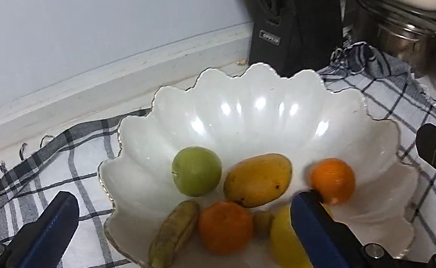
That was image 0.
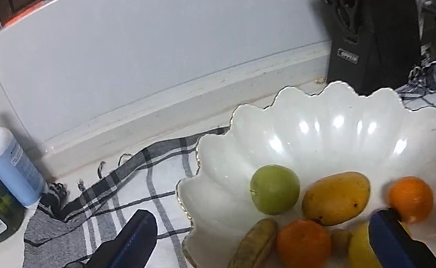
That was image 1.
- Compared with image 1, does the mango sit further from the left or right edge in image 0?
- right
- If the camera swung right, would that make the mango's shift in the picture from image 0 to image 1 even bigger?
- no
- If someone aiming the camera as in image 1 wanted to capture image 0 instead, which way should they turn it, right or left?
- right
